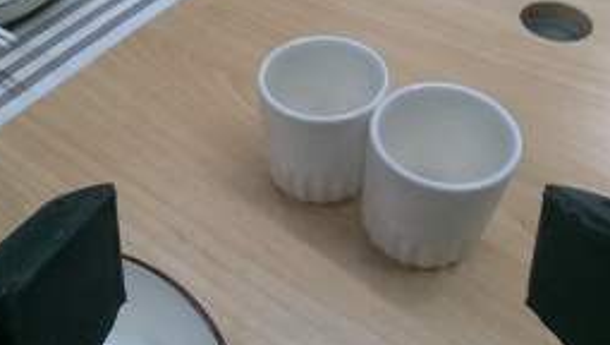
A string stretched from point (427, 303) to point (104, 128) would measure twenty-two centimetres.
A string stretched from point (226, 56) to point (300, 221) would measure fifteen centimetres.
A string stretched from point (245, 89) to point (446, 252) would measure seventeen centimetres.
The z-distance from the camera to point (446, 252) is twenty-four centimetres.
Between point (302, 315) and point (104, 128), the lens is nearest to point (302, 315).
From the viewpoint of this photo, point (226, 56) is thirty-seven centimetres away.
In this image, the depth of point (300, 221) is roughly twenty-eight centimetres.
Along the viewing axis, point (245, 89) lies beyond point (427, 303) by nine centimetres.
